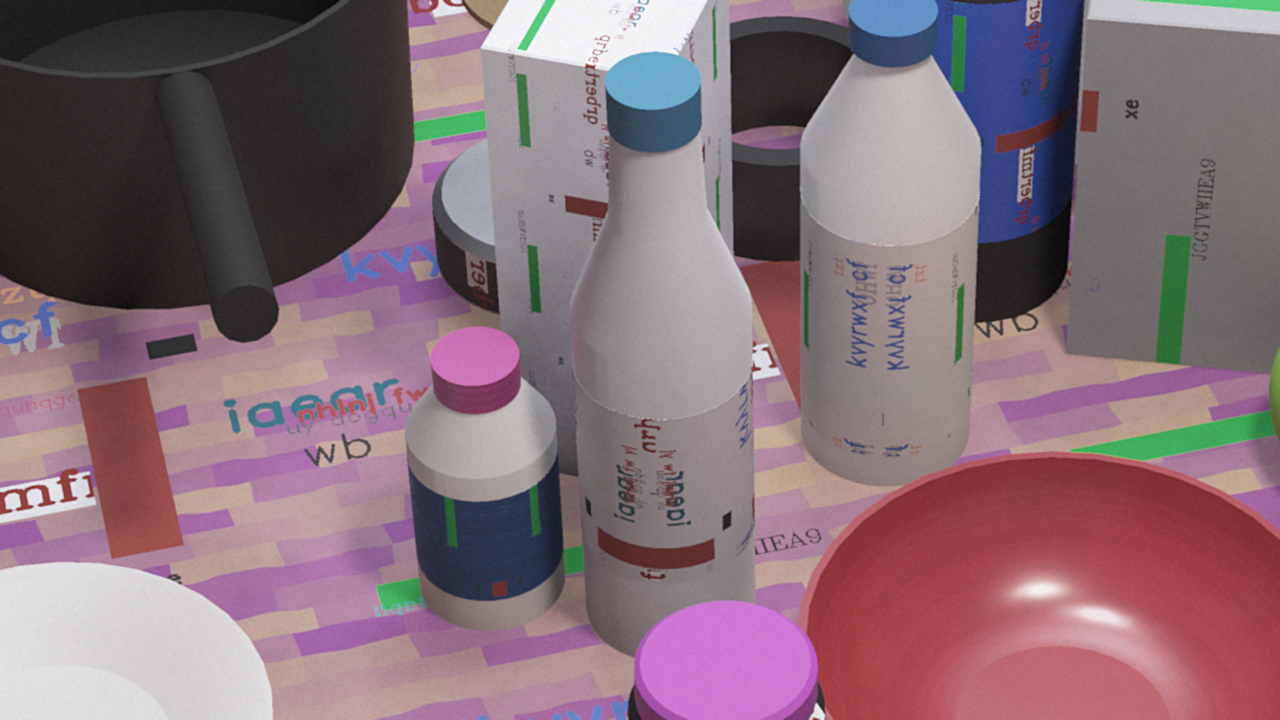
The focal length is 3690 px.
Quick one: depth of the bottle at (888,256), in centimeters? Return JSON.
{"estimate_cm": 127}
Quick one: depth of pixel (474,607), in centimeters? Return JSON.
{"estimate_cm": 129}
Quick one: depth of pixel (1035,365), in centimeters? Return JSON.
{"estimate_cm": 139}
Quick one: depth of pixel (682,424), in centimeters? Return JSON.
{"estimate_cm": 121}
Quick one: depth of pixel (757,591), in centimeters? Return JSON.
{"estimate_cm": 130}
